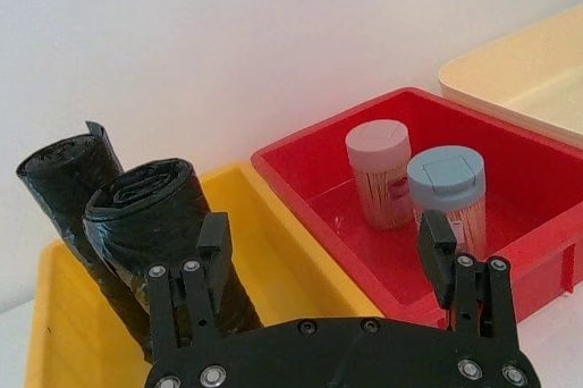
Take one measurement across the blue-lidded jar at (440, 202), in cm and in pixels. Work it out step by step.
Actual span ~ 5.0 cm
Endpoints: (413, 203), (485, 202)
Span in the image = sqrt((485 - 413)**2 + (203 - 202)**2) = 72 px
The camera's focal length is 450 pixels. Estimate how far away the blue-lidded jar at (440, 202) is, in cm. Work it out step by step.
Distance = focal length * actual span / span in the image = 450 * 5.0 / 72 = 31.2 cm
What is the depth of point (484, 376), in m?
0.10
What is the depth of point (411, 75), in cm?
53.8
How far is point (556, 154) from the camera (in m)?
0.32
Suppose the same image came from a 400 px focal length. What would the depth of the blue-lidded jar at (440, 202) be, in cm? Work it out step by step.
Distance = focal length * actual span / span in the image = 400 * 5.0 / 72 = 27.8 cm
